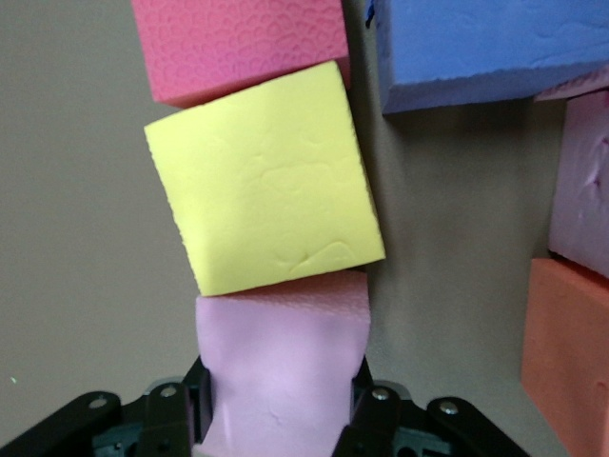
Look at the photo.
Between saying the pink block at <210, 49> is on the photo's right and saying it is on the photo's left, which is accurate, the second or the first?
1. the second
2. the first
1.
A speaker who always confuses left and right asks for 'the right one' of the yellow block at <261, 170> and the blue block at <447, 51> in this picture. Which do they actually want, the blue block at <447, 51> or the yellow block at <261, 170>?
1. the blue block
2. the yellow block
2.
Reading the photo left to right like a line of English text, do you come to the pink block at <210, 49> before or after the photo's centre?
1. before
2. after
1.
Suppose someone pokes the blue block at <447, 51> so it slides right in the picture; does it go toward the centre or away from the centre of the frame?
1. toward the centre
2. away from the centre
2.
